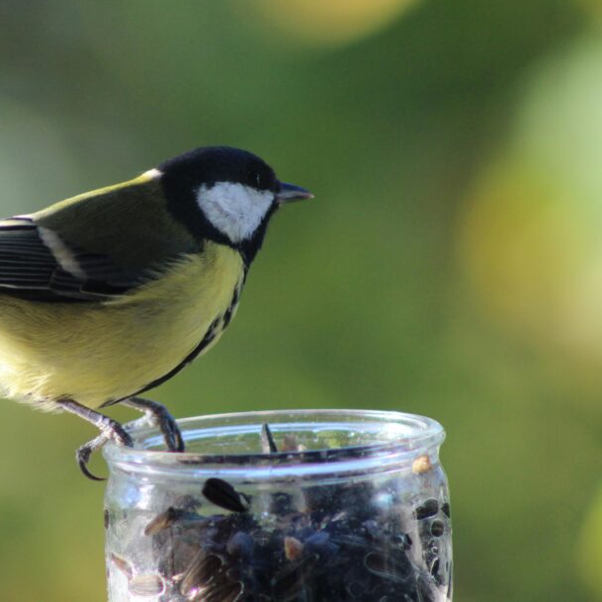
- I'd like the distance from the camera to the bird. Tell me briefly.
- In this image, the depth of the bird is roughly 382 mm.
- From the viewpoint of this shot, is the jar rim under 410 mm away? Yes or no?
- yes
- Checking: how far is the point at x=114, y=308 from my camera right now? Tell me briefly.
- In camera coordinates, the point at x=114, y=308 has a depth of 377 mm.
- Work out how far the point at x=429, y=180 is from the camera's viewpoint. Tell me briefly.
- In camera coordinates, the point at x=429, y=180 has a depth of 460 mm.
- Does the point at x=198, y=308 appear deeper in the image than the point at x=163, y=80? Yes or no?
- no
